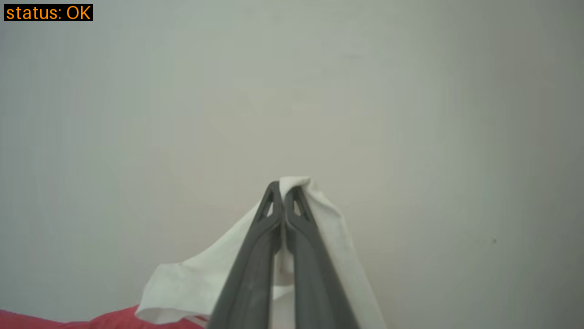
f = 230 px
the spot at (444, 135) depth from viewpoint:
13 in
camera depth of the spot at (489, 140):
12 in
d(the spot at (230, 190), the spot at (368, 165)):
9 in
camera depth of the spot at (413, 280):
14 in
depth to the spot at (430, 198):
13 in
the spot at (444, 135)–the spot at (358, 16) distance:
9 in
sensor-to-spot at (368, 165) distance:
14 in
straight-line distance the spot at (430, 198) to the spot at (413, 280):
5 in
